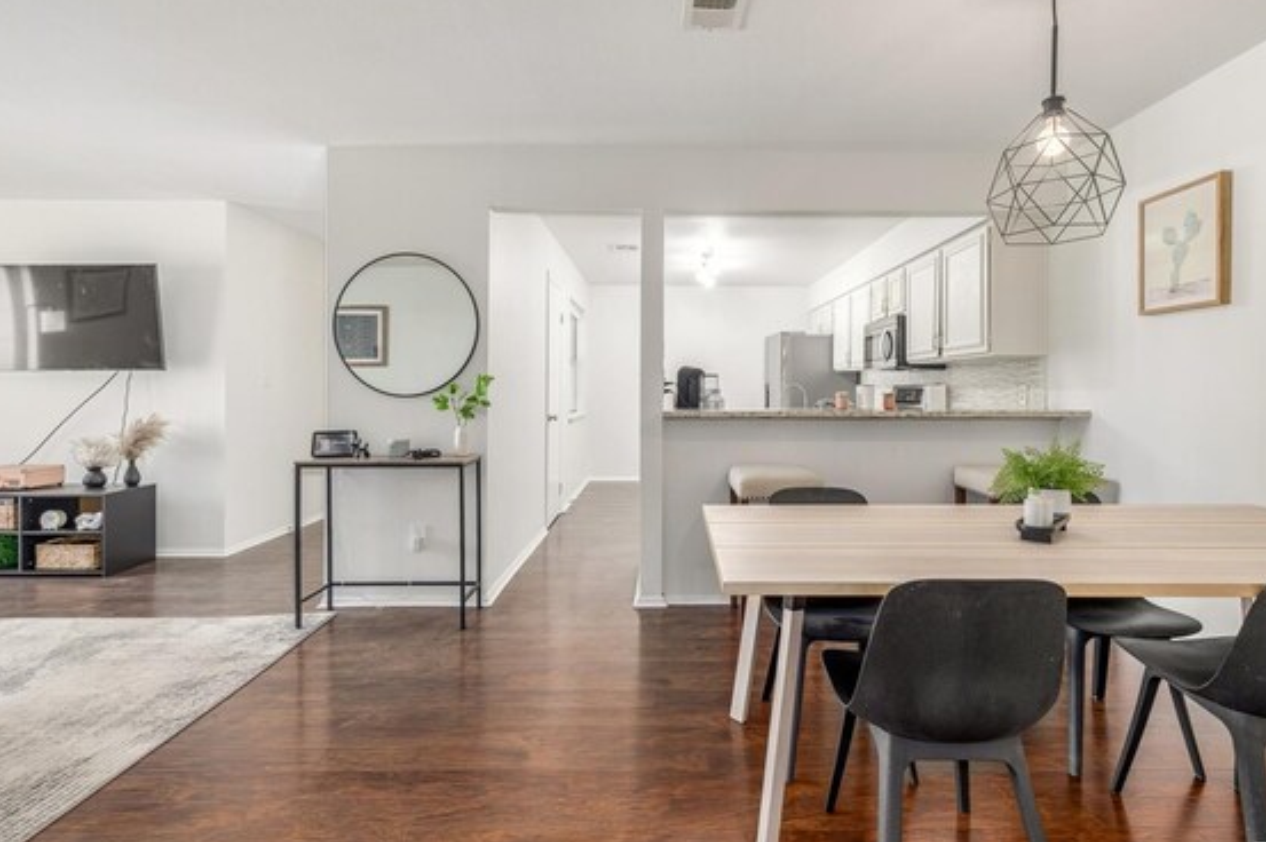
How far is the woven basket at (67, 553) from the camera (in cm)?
413.7
